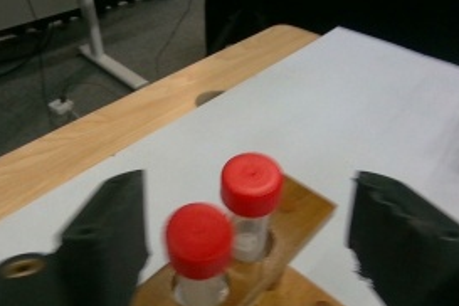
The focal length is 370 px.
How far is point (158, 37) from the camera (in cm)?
192.2
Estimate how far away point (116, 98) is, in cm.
151.1
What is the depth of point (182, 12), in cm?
216.9
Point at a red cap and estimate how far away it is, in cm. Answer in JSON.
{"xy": [199, 227], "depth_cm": 10.4}
